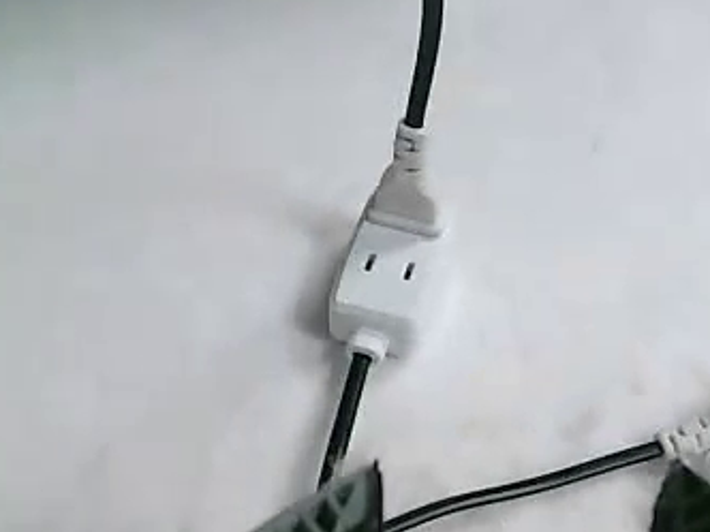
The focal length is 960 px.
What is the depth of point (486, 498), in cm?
25.7
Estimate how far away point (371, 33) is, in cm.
37.1
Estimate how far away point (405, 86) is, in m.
0.35
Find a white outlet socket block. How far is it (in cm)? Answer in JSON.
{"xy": [392, 283], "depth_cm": 27.7}
